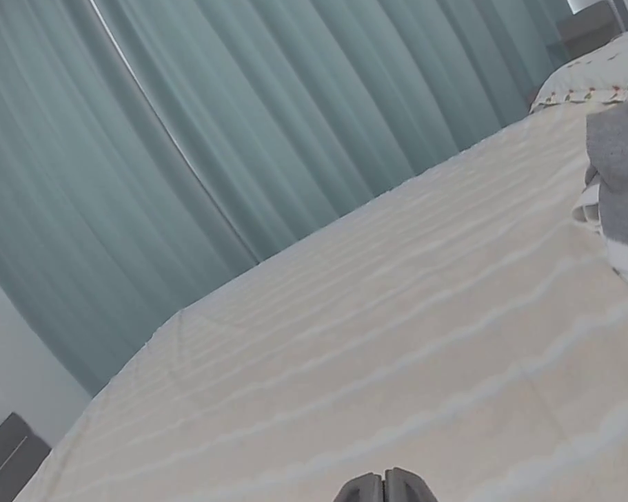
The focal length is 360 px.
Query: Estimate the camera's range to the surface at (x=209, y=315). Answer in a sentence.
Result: Relative to the camera, the surface at (x=209, y=315) sits at a depth of 102.4 centimetres.
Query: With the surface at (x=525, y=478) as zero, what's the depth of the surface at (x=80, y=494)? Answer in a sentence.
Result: The distance from the camera to the surface at (x=80, y=494) exceeds that to the surface at (x=525, y=478) by 31.1 centimetres.
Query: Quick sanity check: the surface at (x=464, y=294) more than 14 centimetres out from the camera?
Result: Yes
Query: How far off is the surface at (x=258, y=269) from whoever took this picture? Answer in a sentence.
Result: The photo places the surface at (x=258, y=269) at a depth of 121.1 centimetres.
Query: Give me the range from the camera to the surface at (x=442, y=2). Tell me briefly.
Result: The surface at (x=442, y=2) is at a depth of 119.5 centimetres.
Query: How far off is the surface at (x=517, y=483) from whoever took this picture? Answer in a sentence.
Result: The camera is separated from the surface at (x=517, y=483) by 14.3 centimetres.
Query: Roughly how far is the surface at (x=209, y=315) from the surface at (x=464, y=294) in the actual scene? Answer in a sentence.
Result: The estimated distance from the surface at (x=464, y=294) to the surface at (x=209, y=315) is 83.6 centimetres.
